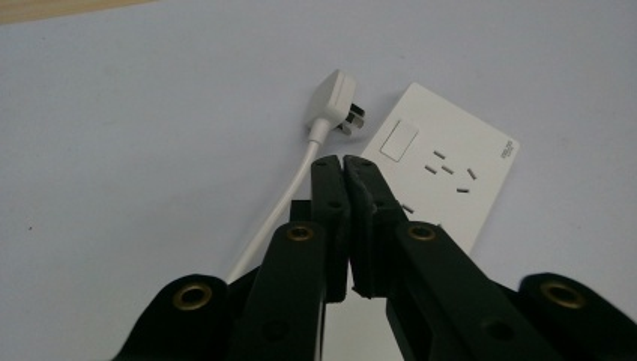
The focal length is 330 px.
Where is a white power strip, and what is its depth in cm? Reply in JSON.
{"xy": [443, 155], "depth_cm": 20.9}
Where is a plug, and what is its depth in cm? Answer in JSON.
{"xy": [335, 112], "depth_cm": 20.8}
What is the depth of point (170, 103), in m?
0.239
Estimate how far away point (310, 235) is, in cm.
7.2
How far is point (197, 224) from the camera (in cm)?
20.9
